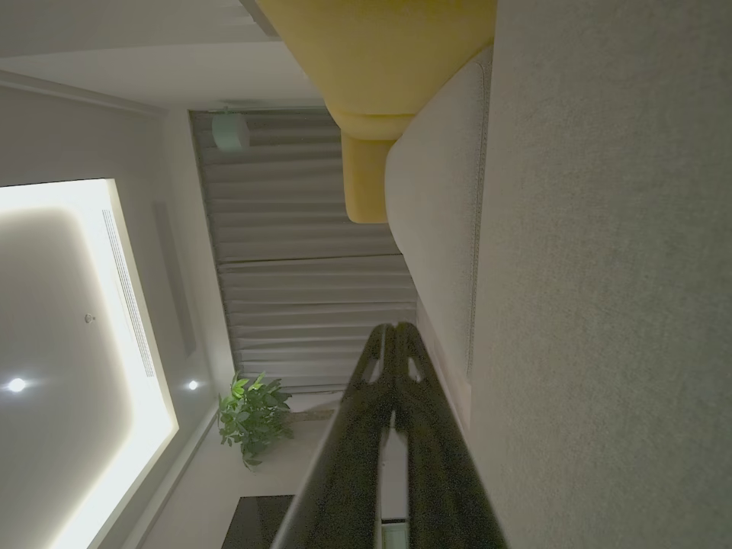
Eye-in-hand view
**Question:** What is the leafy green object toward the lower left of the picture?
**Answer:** A plant

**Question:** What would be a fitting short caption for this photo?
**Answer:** Sideways view of a living room

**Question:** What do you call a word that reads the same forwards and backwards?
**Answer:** A palindrome

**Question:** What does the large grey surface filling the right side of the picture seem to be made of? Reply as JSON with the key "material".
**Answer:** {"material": "fabric"}

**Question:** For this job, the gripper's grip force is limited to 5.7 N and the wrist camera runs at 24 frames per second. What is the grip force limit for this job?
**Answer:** The grip force is limited to 5.7 N.

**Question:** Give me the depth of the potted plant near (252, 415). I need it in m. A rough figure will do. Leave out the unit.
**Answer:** 3.4

